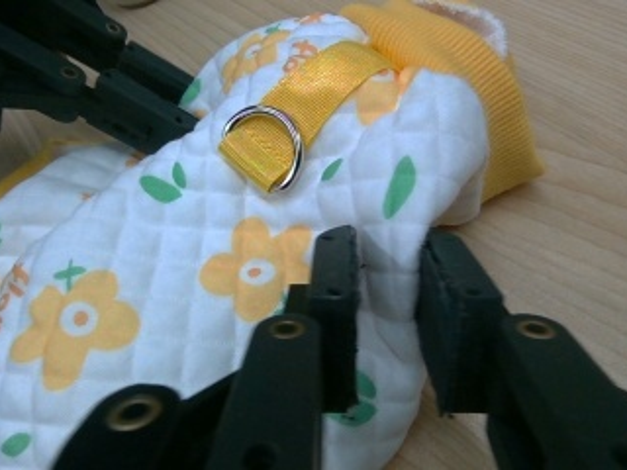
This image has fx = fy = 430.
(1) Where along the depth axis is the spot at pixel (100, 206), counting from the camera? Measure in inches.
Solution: The spot at pixel (100, 206) sits about 4.2 in away.
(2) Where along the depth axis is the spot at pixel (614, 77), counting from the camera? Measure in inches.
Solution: The spot at pixel (614, 77) sits about 6.1 in away.
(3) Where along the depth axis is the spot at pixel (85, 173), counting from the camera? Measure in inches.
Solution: The spot at pixel (85, 173) sits about 7.2 in away.
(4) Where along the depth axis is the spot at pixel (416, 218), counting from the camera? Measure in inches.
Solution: The spot at pixel (416, 218) sits about 3.4 in away.
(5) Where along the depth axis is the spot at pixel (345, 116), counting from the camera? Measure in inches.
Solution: The spot at pixel (345, 116) sits about 3.9 in away.
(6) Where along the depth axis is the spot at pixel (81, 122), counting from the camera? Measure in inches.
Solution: The spot at pixel (81, 122) sits about 9.1 in away.
